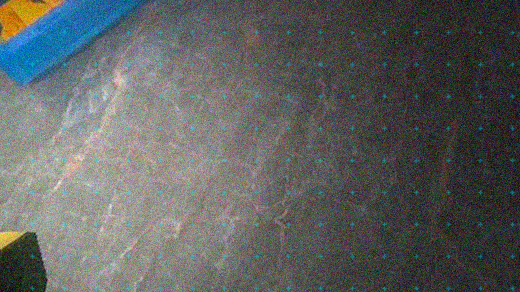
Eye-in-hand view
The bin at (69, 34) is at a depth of 0.391 m.
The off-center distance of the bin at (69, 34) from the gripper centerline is 0.170 m left.
